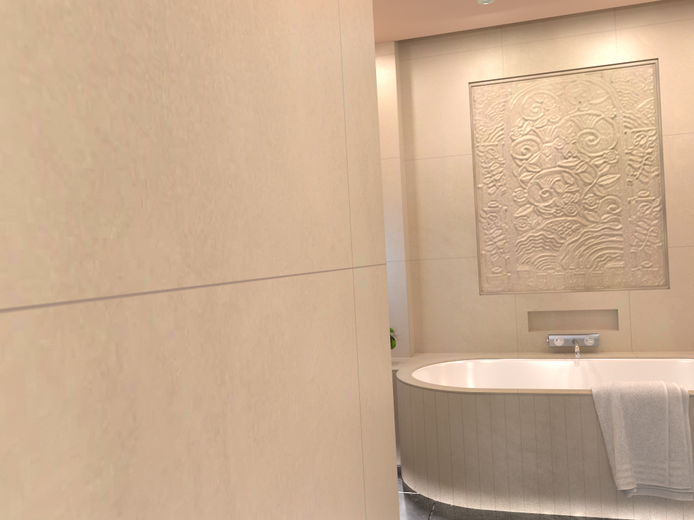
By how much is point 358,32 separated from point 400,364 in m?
2.80

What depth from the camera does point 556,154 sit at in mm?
3629

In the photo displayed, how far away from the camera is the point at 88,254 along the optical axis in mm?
301

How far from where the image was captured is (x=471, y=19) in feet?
11.3

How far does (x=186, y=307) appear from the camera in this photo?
386 millimetres

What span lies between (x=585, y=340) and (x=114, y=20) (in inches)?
142

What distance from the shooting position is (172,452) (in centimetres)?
36

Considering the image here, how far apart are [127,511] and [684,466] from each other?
2678 mm

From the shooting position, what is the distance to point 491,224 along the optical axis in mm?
3740

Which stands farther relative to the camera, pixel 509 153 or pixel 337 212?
pixel 509 153

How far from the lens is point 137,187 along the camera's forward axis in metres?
0.34

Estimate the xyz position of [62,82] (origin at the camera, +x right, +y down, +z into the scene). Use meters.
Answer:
(-0.14, -0.09, 0.29)

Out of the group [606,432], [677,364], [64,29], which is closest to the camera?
[64,29]

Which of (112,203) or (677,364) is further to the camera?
(677,364)

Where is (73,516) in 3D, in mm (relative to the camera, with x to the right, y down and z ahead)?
(-129, 121, 282)

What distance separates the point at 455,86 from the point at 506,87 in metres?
0.31

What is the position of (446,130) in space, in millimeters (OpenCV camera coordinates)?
(628, -815, 3776)

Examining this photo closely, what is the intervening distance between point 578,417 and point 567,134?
1.78m

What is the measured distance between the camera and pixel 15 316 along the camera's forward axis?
0.26 m

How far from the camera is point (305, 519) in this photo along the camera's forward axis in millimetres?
569

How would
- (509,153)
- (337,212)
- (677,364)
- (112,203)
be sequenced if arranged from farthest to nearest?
(509,153) → (677,364) → (337,212) → (112,203)

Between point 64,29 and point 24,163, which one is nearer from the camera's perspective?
point 24,163

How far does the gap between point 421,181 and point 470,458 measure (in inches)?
70.2
